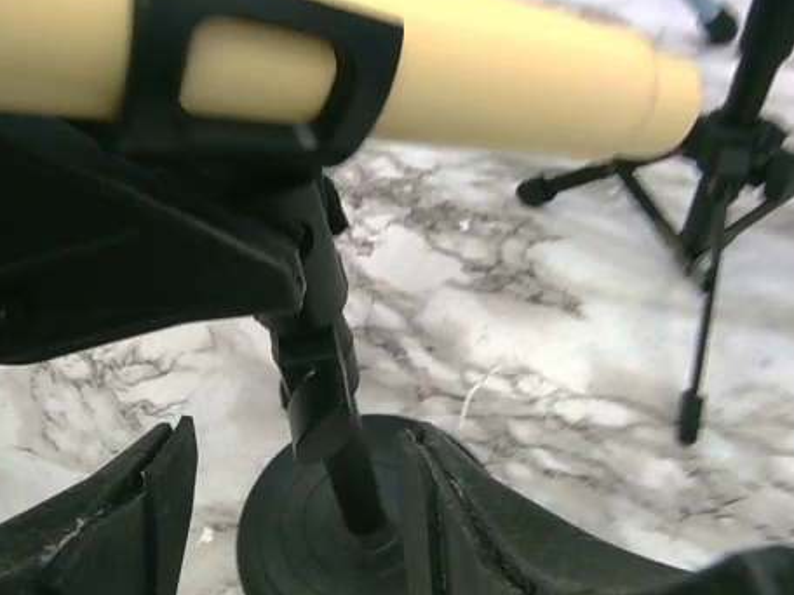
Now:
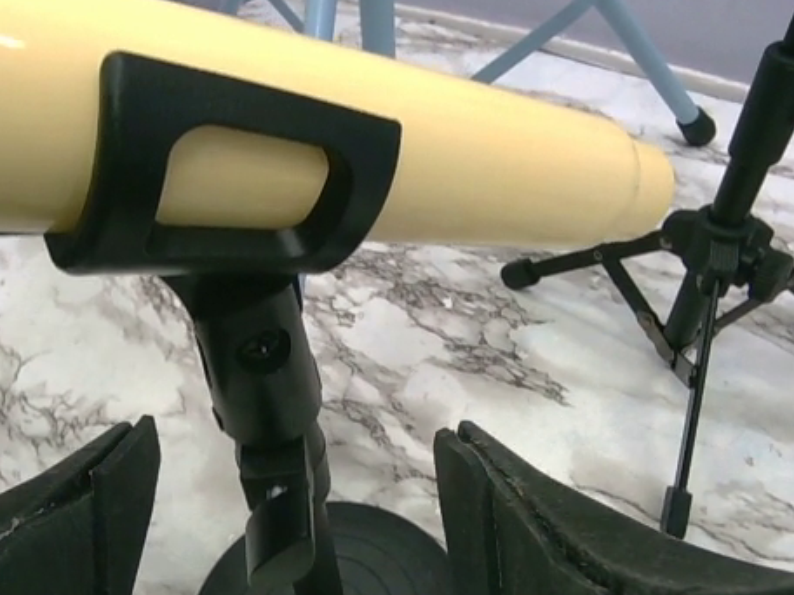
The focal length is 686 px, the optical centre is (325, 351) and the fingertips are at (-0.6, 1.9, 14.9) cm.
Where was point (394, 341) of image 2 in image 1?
[412, 267]
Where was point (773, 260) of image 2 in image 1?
[784, 160]
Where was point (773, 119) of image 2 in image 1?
[782, 12]
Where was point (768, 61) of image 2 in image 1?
out of view
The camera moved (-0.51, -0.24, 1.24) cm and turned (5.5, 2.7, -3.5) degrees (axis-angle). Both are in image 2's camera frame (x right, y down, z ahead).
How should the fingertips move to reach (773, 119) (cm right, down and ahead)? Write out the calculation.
Match in image 1: (782, 12)
Lens distortion: small
With the camera's turn undone = (782, 12) rotated by (-5.5, -2.7, 3.5) degrees = (737, 124)
Disparity in x = 737 - 773 = -36 px
Pixels from centre = 737 - 325 = 412 px
Depth = (focal length * move right - pixels from centre * move ahead) / disparity = (686 * (-0.51) - 412 * 1.24) / (-36) = (-349.86 - 510.88) / (-36) = -860.74 / (-36) = 23.9 cm
Right of the camera: about 15.9 cm
Down from the camera: about -8.2 cm
From the fingertips = (right, down, depth) - fingertips = (15.9, -8.2, 23.9) - (-0.6, 1.9, 14.9) = (16.5, -10.1, 9.0) cm
Would closing now pinch that exact spot? no
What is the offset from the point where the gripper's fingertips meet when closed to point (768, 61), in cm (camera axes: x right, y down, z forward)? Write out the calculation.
Match in image 1: out of view, so can't triangulate
Estimated depth: about 22.9 cm
Right of the camera: about 15.0 cm
Down from the camera: about -9.8 cm
From the fingertips = (right, down, depth) - fingertips = (15.0, -9.8, 22.9) - (-0.6, 1.9, 14.9) = (15.6, -11.7, 8.0) cm
Would closing now pinch that exact spot? no
